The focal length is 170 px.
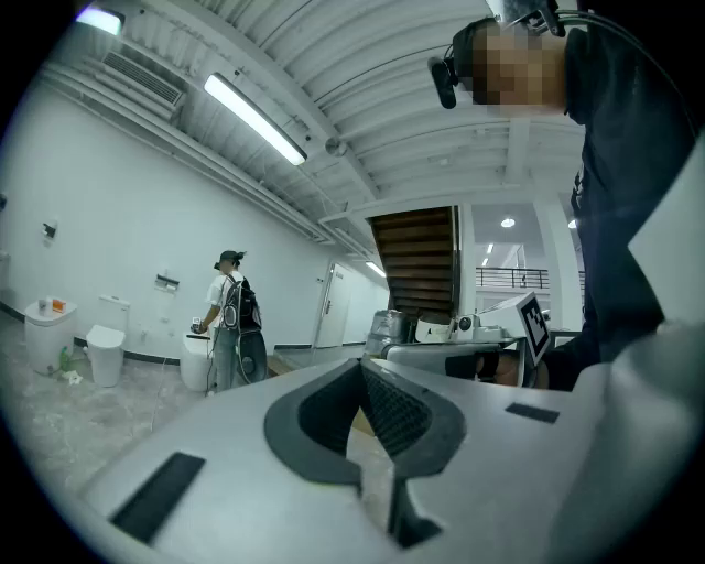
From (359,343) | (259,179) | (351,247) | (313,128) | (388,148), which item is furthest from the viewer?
(359,343)

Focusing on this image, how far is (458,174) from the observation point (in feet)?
5.159

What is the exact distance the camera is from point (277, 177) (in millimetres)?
2118

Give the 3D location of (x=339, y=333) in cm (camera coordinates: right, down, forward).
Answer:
(-38.9, 132.4, 407.5)

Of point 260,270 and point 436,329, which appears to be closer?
point 436,329

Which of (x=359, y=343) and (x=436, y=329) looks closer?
(x=436, y=329)

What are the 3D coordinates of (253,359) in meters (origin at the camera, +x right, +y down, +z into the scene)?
(-0.879, 0.685, 1.236)

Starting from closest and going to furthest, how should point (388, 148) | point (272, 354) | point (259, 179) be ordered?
point (388, 148) < point (259, 179) < point (272, 354)

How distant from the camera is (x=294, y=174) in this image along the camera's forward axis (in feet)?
6.719

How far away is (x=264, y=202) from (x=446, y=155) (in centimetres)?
253.8

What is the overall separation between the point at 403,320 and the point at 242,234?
9.222 ft

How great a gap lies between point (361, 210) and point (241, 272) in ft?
6.460

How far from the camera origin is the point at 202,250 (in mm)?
1681

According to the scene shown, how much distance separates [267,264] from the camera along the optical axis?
98.90 inches

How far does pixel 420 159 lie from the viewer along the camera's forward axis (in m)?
1.546

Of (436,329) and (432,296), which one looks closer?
(436,329)

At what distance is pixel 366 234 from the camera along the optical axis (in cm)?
293.7

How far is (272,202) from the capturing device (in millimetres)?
2217

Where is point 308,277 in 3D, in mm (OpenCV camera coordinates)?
(-932, -77, 3278)

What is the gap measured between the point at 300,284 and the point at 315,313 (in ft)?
2.421

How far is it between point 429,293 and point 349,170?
101.36 inches

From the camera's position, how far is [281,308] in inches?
108.09

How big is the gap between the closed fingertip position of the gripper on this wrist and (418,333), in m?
2.425

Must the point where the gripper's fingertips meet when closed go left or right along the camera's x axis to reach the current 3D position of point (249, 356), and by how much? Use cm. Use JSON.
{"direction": "left", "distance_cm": 91.2}

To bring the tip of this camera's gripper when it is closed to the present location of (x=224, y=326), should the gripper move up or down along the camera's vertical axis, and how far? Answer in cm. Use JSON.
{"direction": "down", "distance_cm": 32.4}

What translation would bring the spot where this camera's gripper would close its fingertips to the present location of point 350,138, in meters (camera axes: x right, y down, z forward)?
(-0.056, -1.584, 1.352)

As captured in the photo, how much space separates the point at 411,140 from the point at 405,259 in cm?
189.7
